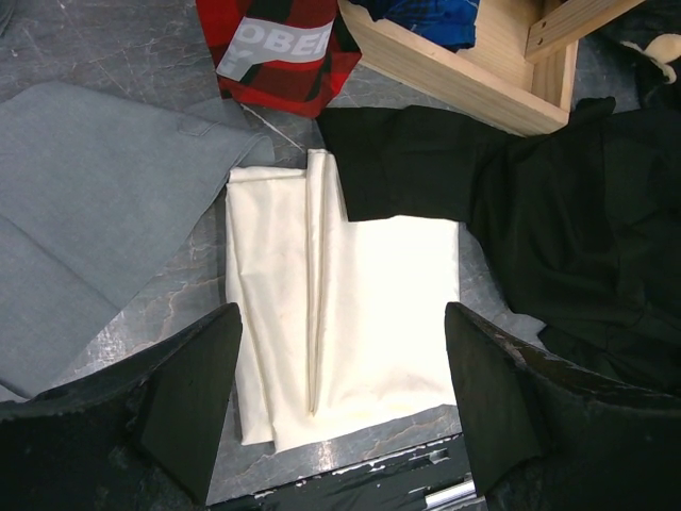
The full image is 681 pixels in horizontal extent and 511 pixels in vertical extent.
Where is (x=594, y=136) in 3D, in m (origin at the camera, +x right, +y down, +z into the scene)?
(0.270, -0.129, 0.449)

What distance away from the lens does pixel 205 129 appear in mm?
330

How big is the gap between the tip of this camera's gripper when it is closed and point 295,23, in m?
0.137

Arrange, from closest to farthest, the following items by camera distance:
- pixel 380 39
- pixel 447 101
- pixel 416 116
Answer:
1. pixel 380 39
2. pixel 416 116
3. pixel 447 101

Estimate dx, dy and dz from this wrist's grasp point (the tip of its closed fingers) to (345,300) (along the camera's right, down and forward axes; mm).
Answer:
(1, 21, 215)

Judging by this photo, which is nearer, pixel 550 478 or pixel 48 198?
pixel 550 478

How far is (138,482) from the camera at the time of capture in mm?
74

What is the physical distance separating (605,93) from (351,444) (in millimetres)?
557

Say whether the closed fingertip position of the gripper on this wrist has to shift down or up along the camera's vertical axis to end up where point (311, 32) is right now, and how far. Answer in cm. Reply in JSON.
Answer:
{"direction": "up", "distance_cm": 12.9}

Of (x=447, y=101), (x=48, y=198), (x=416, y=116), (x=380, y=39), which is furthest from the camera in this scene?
(x=447, y=101)

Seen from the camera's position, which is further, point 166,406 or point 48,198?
point 48,198

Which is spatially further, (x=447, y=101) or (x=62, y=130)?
(x=447, y=101)

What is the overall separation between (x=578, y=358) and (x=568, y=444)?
481 millimetres

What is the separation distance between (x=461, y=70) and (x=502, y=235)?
16.6 cm

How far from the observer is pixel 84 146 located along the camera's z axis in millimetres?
312

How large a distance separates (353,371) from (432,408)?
105mm

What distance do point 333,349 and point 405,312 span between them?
0.265 ft

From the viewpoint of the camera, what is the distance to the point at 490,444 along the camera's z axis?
101mm

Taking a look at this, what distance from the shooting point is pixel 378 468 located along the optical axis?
0.383 metres

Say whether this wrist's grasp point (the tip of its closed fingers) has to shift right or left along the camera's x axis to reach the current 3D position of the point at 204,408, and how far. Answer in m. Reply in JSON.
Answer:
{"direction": "left", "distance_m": 0.035}

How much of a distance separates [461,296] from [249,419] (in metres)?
0.242

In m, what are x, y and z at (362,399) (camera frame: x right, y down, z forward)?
(0.013, 0.128, 0.365)

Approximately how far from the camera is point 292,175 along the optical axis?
36.2cm

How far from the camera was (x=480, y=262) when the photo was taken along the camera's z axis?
1.477ft

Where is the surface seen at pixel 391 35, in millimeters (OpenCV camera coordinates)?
(40, -198, 372)

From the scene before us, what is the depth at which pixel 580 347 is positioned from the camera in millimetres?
483

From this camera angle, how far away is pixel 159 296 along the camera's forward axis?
328 mm
